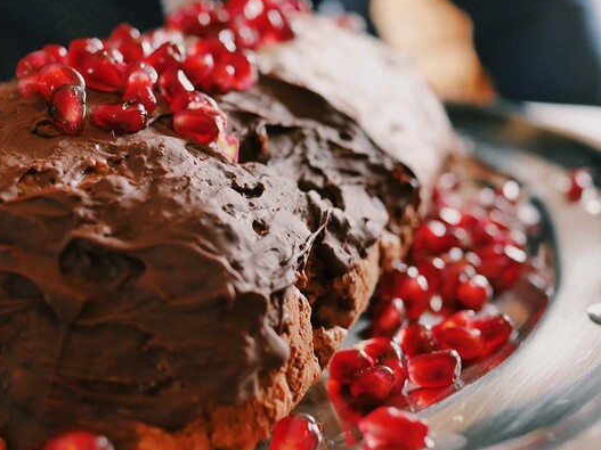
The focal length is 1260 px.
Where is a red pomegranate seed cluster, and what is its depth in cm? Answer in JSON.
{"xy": [164, 67], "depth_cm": 23.2}
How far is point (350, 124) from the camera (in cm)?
25.3
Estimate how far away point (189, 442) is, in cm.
19.0
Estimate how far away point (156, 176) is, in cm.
19.9
